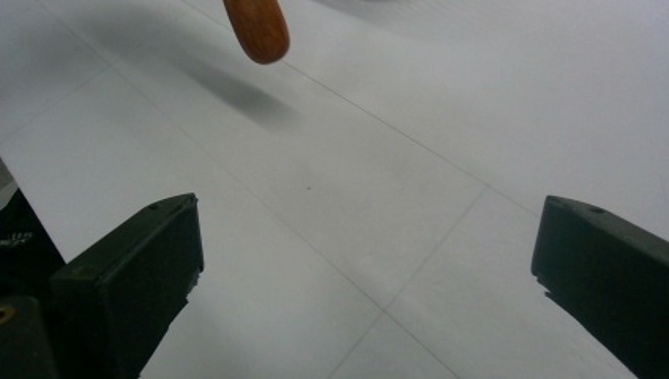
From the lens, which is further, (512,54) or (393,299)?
(512,54)

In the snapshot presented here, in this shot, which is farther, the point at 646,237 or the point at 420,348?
the point at 420,348

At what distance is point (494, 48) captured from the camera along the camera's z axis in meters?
0.25

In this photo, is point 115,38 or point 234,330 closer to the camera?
point 234,330

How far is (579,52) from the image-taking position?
234 mm

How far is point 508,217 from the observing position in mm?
187

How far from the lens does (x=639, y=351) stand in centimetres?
6.7

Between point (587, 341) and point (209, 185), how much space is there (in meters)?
0.22

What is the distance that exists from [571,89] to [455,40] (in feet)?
0.28

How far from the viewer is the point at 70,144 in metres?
0.26

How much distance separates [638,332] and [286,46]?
204 millimetres

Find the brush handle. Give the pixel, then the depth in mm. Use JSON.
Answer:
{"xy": [256, 29], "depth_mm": 196}

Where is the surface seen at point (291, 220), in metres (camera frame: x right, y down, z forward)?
(-0.026, 0.019, 0.205)

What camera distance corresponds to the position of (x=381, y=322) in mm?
172

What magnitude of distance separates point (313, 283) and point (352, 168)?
2.93 inches

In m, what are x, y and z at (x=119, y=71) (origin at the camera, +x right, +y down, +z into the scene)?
(-0.185, -0.101, 0.293)

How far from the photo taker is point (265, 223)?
0.21 m

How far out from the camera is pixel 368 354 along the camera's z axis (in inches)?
6.54
